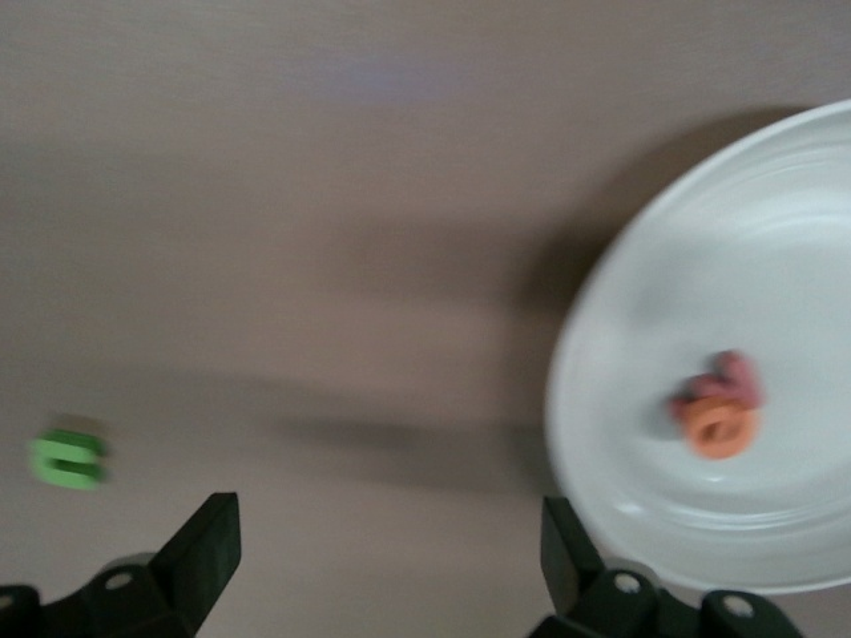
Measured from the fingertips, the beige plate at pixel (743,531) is 17 cm away.
